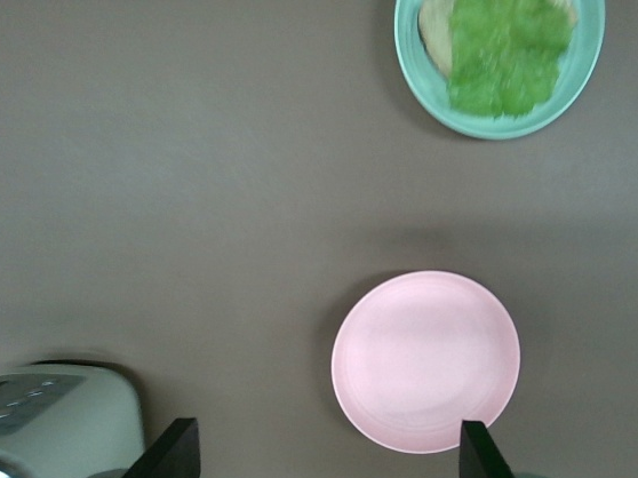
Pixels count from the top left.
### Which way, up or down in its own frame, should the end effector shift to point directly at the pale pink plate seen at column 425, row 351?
You'd move down.

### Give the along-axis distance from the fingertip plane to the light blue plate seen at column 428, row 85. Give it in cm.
Around 28 cm to go.

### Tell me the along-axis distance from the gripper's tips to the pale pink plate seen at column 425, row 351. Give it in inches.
12 in ahead.

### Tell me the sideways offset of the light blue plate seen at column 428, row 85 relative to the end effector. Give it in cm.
Should be 8 cm right.

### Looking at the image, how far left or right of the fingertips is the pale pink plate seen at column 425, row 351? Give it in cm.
Around 8 cm right.

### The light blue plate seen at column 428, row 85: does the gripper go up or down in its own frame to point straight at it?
It's up.

